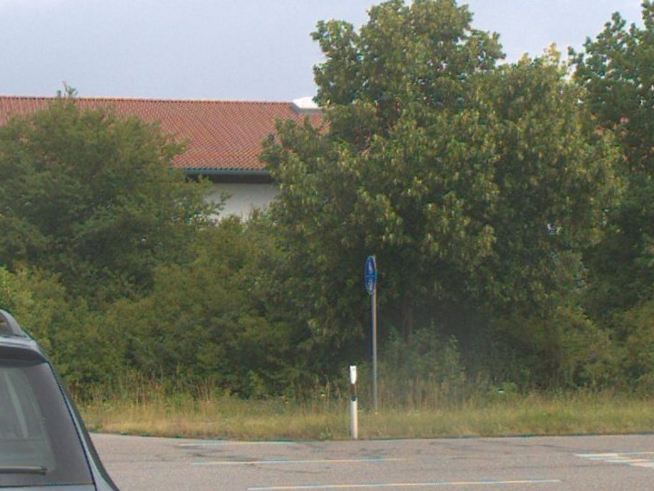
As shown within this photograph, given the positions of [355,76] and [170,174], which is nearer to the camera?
[355,76]

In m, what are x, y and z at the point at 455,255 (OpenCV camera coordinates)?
(2.52, 0.20, 28.91)

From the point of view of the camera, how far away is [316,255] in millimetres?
29592

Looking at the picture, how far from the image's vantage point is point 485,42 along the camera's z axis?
32.2 metres

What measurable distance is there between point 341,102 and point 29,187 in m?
8.01

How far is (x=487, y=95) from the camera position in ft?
99.4

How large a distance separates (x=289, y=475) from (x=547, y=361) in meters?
19.9

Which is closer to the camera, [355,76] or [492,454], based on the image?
[492,454]

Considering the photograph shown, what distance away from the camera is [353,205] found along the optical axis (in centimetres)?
2972

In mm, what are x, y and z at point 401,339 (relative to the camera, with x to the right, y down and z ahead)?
(1468, 1767, 29042)

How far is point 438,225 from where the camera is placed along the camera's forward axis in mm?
28414

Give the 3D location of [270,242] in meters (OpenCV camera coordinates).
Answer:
(-1.42, -0.07, 36.44)

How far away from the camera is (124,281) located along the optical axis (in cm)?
3537

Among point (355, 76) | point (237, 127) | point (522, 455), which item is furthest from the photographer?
point (237, 127)

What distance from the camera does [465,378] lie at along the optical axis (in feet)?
98.6

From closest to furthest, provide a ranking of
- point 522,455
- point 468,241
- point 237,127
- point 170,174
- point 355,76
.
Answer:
point 522,455 < point 468,241 < point 355,76 < point 170,174 < point 237,127

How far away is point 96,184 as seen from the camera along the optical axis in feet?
116

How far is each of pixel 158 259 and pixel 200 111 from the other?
72.6ft

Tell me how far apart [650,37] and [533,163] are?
38.6 ft

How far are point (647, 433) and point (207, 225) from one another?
18.5 m

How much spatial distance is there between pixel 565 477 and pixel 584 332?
20905mm

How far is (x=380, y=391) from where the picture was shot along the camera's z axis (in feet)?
79.2

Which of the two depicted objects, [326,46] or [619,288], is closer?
[326,46]
